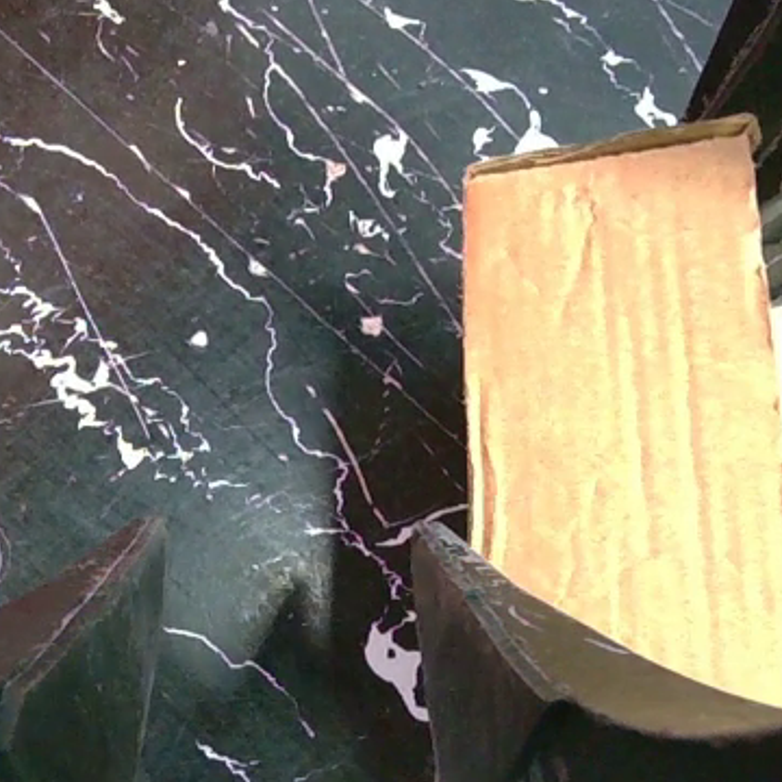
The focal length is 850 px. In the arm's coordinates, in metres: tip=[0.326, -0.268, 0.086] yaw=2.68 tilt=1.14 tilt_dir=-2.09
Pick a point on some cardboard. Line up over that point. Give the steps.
Cardboard: pixel (711, 470)
Where the gripper would land: (252, 584)
Error right in the image ~ 0.061 m
Error up in the image ~ 0.008 m
Image right, in the arm's axes = (cos(yaw), sin(yaw)) = (cos(2.68), sin(2.68)) = (-0.895, 0.445)
Image up, in the arm's axes = (-sin(yaw), cos(yaw)) = (-0.445, -0.895)
Move = error right * image right + error up * image up = 0.061 * (-0.895, 0.445) + 0.008 * (-0.445, -0.895) = (-0.058, 0.020) m
Target = tip + move = (0.326, -0.268) + (-0.058, 0.020) = (0.268, -0.248) m
Length of the move = sqrt((-0.058)**2 + 0.020**2) = 0.061 m
Lined up already (within 0.02 m)? 0.061 >= 0.02, so no
